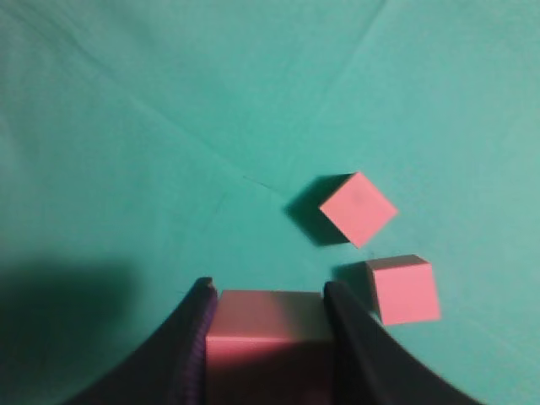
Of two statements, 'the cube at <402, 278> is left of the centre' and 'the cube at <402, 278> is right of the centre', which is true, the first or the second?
the second

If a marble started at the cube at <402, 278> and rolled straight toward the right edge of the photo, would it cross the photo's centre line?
no

